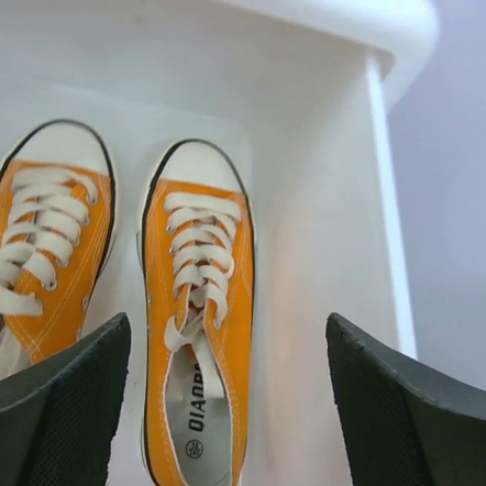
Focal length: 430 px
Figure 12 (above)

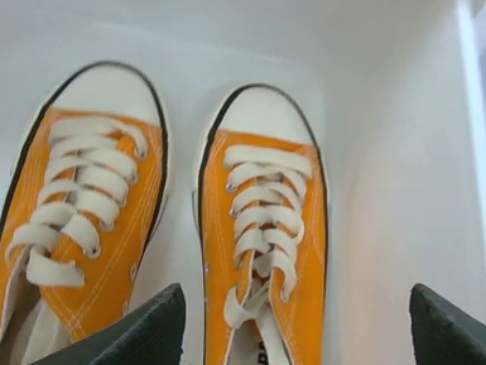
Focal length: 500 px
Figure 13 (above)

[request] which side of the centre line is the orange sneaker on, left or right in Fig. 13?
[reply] left
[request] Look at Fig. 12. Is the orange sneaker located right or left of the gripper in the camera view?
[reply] left
